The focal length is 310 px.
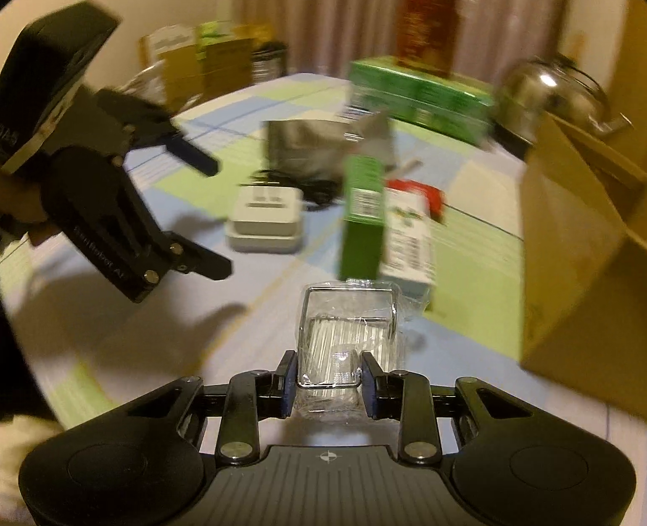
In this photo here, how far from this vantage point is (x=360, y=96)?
1.686ft

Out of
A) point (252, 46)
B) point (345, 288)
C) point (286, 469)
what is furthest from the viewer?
point (252, 46)

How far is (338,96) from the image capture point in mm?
572

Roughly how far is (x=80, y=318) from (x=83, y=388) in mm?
61

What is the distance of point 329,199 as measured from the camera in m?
0.298

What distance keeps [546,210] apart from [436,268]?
120 mm

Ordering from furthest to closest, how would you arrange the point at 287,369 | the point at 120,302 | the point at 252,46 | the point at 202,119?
the point at 252,46 > the point at 202,119 > the point at 120,302 > the point at 287,369

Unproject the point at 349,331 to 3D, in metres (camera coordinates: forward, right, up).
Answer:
(0.139, 0.012, -0.031)

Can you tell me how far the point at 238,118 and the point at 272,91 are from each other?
0.174 metres

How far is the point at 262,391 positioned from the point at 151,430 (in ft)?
0.132

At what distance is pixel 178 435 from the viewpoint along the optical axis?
54 millimetres

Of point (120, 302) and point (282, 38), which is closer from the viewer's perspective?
point (120, 302)

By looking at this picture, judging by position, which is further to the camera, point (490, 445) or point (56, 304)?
point (56, 304)

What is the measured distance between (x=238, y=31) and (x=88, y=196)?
1549 mm

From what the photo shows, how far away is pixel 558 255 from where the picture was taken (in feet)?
0.568

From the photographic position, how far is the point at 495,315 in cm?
21.9

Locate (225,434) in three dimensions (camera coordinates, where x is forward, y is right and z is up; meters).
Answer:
(0.059, -0.022, -0.038)

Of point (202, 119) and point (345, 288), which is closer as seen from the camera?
point (345, 288)

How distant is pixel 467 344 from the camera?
0.653 ft

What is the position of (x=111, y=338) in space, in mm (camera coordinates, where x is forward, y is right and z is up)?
(175, -147, -50)

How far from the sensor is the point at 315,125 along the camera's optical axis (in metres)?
0.265

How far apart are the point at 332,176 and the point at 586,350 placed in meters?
0.262

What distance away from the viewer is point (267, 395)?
87 mm
